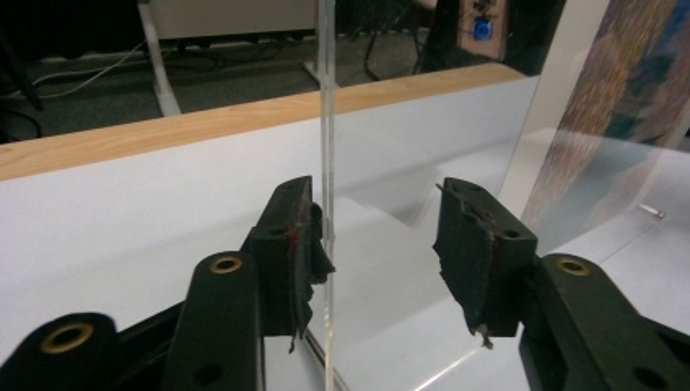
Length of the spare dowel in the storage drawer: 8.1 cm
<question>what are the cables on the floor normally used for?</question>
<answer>Cables like those normally carry power or data between devices.</answer>
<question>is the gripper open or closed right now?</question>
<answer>The gripper is open, with a gap between its two jaws.</answer>
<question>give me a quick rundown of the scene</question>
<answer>Two black gripper jaws reach in over a white tabletop with a wooden edge, and a clear sheet stands upright by the left jaw. There's a panel with a brown, streaky picture or pattern on the right. Behind the table are a dark floor, some cables and furniture legs.</answer>
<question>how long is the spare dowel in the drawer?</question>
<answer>The spare dowel is 8.1 cm long.</answer>
<question>The spot seen at (651, 212) is how far from the camera? I need it in inches. Reply in plain English.</question>
<answer>Close to 12.7 inches.</answer>
